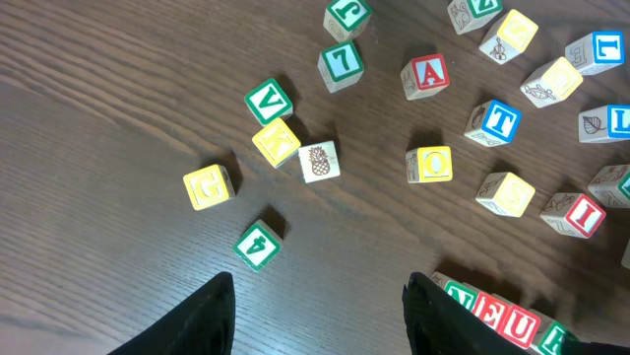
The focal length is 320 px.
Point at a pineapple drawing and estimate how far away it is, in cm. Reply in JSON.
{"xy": [320, 166], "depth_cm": 26.6}
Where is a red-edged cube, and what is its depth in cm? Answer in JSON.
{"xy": [425, 73], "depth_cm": 27.6}
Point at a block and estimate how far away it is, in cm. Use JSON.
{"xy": [556, 79], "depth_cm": 28.5}
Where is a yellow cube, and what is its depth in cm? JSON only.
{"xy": [277, 142], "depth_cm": 26.5}
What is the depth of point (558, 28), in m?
0.32
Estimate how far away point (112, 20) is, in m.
0.29
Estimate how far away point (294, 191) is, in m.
0.29
